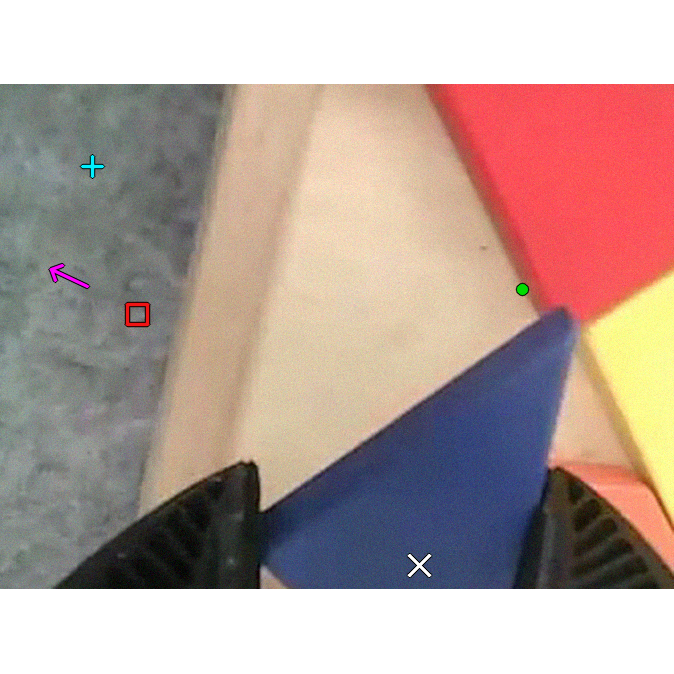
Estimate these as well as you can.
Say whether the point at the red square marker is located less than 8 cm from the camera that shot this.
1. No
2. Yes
1. No
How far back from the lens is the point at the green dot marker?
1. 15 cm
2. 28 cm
1. 15 cm
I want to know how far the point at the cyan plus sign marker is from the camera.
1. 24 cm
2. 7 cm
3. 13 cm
3. 13 cm
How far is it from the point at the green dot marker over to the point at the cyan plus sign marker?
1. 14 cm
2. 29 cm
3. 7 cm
3. 7 cm
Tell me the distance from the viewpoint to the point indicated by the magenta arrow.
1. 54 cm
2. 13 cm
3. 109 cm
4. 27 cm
2. 13 cm
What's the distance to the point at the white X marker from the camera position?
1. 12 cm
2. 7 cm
1. 12 cm
